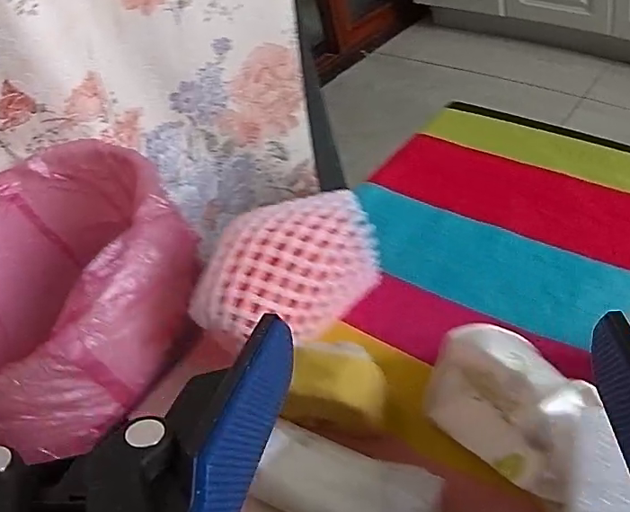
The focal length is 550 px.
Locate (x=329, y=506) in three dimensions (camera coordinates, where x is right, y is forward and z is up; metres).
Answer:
(0.002, 0.232, -0.112)

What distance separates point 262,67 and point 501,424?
49.5cm

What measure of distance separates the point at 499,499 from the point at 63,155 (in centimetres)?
40.0

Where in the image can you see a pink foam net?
[291,264]

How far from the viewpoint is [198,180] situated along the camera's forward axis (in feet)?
2.022

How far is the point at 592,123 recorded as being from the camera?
52.02 inches

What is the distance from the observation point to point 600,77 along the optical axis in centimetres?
144.7

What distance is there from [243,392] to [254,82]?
55.4 centimetres

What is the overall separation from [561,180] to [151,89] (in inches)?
15.60

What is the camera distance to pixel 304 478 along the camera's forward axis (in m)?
0.243

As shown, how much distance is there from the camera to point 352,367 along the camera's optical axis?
0.244 metres

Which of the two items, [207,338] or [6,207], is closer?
[207,338]

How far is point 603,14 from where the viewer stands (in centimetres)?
137.6

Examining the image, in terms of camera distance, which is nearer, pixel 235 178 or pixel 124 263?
pixel 124 263

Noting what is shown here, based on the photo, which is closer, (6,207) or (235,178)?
(6,207)

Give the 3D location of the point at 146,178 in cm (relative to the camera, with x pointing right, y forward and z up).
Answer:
(-11.3, 35.5, 4.8)

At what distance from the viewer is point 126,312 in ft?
0.964

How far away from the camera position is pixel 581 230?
323 mm
